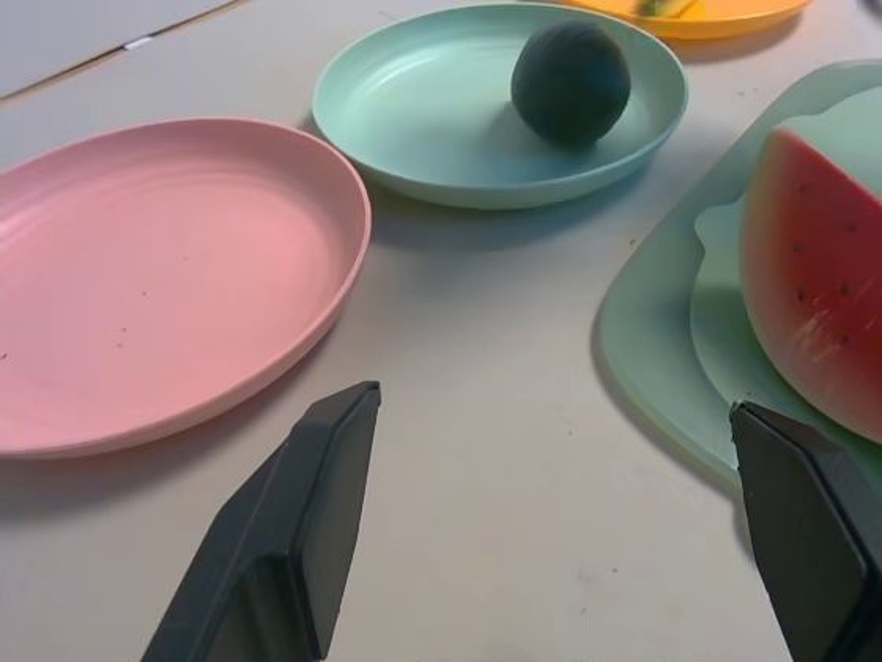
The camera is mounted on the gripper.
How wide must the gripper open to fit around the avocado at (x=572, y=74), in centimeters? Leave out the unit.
5.2
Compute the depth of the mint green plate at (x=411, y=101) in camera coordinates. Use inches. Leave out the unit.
13.5
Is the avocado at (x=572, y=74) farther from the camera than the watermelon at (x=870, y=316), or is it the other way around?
avocado
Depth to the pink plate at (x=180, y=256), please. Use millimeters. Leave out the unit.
270
